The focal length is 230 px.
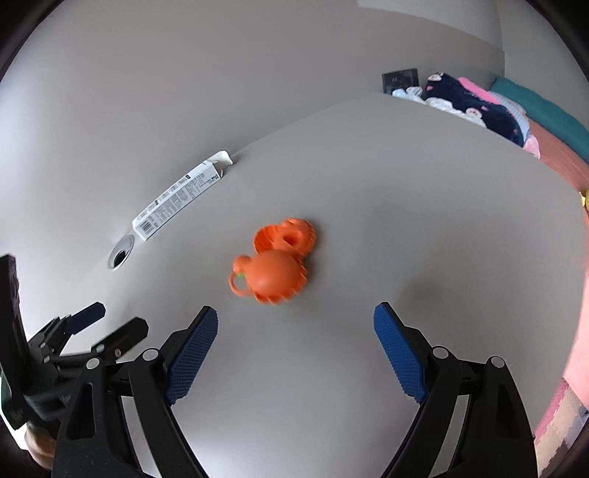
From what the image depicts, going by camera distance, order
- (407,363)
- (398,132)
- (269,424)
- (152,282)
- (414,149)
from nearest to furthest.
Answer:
(407,363)
(269,424)
(152,282)
(414,149)
(398,132)

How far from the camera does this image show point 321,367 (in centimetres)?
13.1

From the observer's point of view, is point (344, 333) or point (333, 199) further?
point (333, 199)

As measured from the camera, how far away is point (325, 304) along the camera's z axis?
157mm

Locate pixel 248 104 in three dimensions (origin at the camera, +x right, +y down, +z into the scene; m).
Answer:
(-0.071, -0.225, 0.297)

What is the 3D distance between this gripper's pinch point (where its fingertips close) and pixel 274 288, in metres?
0.021

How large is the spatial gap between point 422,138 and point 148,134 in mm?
384

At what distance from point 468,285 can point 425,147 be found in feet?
0.641

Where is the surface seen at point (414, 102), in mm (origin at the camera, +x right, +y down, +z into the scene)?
(239, -289, 334)

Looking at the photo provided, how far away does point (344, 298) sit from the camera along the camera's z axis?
0.156 metres

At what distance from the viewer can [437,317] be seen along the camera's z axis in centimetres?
12.8

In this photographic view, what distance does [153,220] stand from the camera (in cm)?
26.3

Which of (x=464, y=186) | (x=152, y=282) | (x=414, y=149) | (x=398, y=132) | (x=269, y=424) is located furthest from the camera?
(x=398, y=132)

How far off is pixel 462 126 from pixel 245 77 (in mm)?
359

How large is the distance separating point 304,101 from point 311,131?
84 mm

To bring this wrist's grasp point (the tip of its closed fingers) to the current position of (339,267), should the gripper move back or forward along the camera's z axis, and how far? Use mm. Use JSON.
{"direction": "forward", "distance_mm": 43}

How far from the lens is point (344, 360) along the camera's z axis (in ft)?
0.427

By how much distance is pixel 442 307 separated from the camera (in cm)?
13.0

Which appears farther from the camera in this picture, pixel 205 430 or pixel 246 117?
pixel 246 117

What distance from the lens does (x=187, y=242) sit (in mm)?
237

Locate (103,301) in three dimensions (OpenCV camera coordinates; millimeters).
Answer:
(-260, 74, 220)

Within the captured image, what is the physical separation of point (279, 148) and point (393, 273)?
24.5cm

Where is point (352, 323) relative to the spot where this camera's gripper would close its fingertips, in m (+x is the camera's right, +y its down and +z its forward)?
(0.038, 0.015, 0.015)

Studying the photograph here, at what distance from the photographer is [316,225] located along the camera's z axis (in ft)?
0.665

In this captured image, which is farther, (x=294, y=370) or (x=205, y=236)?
(x=205, y=236)

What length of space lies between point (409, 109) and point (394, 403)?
43.3 cm

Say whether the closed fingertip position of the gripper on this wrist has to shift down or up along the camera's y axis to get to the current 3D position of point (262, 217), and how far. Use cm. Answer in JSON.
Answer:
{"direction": "up", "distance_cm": 6.7}
